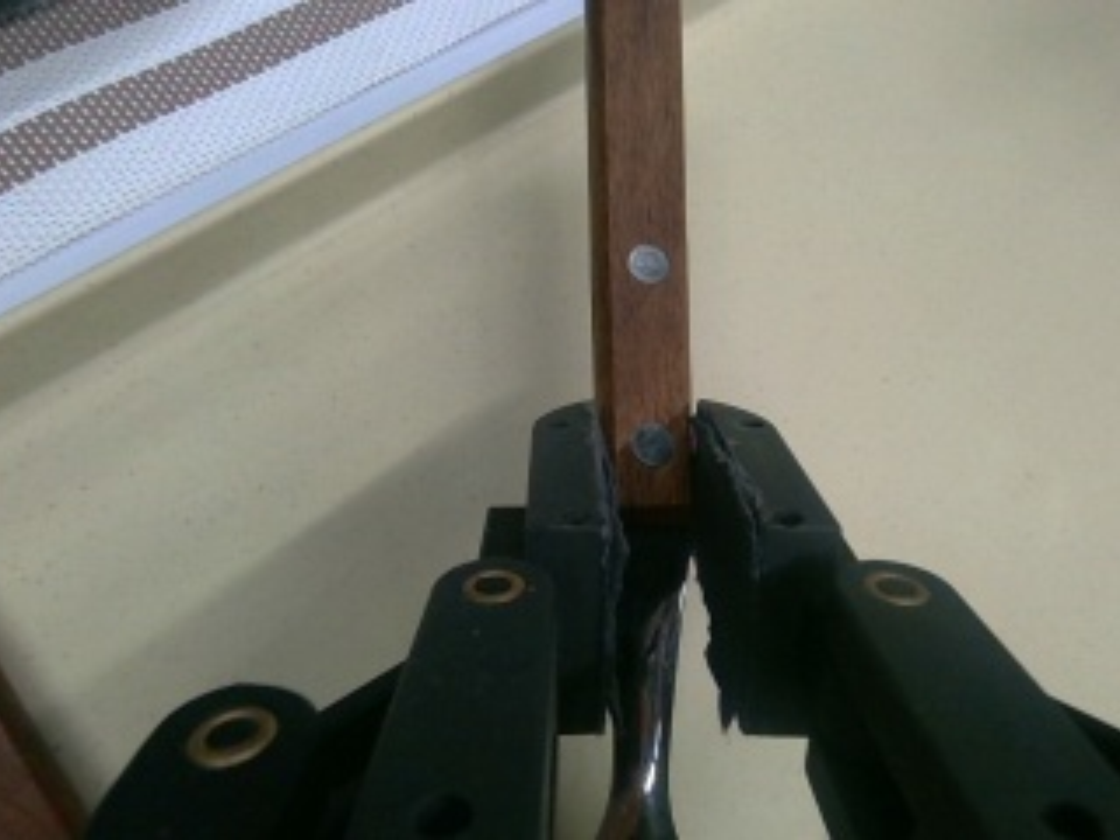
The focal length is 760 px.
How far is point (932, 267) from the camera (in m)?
0.173
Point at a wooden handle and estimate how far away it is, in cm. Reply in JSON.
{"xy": [635, 40], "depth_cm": 9.8}
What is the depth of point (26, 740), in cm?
9.5
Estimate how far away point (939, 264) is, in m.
0.175
